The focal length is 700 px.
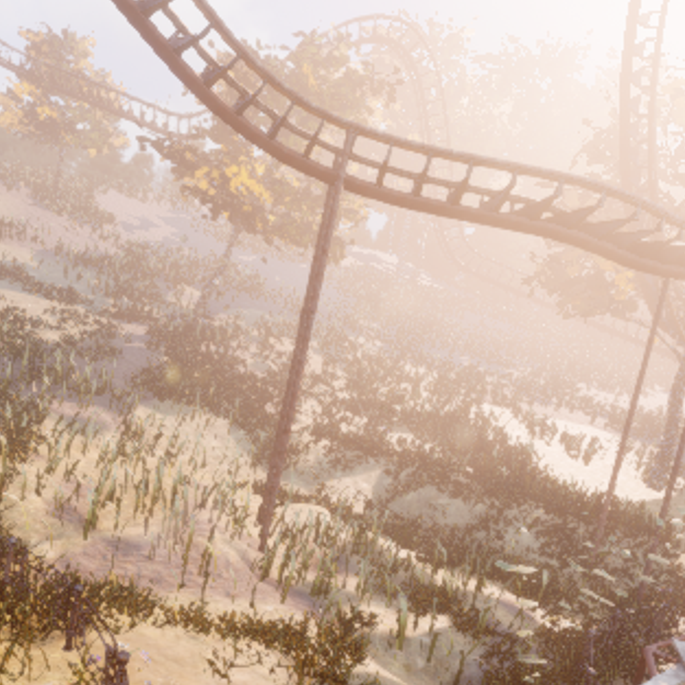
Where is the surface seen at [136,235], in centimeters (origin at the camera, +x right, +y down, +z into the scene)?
(-1637, -826, 5506)

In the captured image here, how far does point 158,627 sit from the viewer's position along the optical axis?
1125 cm

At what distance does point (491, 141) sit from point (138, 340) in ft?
169

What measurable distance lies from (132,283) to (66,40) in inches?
909

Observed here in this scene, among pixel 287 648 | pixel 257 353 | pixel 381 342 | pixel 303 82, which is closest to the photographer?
pixel 287 648

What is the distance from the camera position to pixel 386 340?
153ft

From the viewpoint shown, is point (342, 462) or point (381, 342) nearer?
point (342, 462)

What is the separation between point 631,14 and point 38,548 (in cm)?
2367

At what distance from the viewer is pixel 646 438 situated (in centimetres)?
4047

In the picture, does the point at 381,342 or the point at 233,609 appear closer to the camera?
the point at 233,609

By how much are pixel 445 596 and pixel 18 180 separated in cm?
5456

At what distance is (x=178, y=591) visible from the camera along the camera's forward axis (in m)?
12.7

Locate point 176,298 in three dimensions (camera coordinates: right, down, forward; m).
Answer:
(-9.96, -2.46, 41.19)

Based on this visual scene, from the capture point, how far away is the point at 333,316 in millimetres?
49667

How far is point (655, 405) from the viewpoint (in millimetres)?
52765

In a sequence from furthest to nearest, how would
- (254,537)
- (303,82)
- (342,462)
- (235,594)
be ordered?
1. (303,82)
2. (342,462)
3. (254,537)
4. (235,594)

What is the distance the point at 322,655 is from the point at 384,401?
21.9 m

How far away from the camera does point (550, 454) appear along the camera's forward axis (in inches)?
1323

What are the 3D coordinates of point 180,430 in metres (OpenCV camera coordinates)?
(-5.76, 3.14, 24.13)

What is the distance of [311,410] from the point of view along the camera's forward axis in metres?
30.6

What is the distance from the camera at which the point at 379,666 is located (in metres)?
11.9

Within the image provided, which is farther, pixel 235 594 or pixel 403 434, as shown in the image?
pixel 403 434

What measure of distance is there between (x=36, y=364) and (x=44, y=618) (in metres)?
16.6
